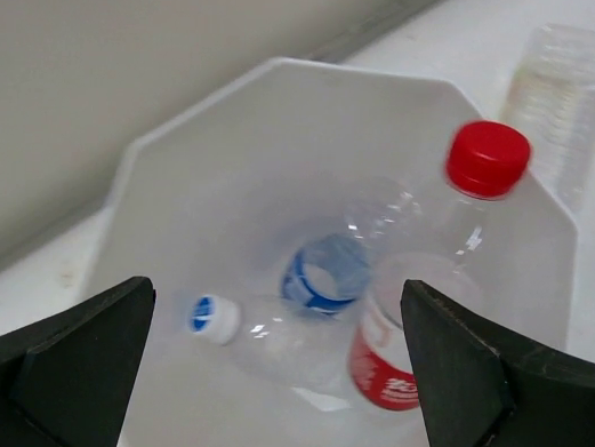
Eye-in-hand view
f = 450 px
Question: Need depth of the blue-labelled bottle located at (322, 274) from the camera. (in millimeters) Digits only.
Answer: 345

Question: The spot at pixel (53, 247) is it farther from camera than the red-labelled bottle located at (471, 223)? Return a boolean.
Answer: true

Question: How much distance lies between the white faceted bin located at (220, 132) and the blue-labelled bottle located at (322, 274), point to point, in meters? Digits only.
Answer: 0.151

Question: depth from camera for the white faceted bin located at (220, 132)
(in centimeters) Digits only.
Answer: 23.6

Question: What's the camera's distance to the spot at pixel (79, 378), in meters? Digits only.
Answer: 0.099

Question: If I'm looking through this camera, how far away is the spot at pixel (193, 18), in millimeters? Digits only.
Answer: 432

